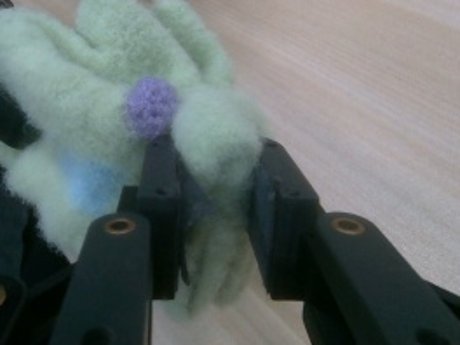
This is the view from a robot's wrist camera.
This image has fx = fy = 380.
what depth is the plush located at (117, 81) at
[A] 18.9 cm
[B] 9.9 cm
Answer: [B] 9.9 cm
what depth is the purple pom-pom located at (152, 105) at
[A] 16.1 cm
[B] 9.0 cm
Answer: [B] 9.0 cm
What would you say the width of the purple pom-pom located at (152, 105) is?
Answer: 1.2 cm
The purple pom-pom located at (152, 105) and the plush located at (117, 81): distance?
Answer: 1.5 cm
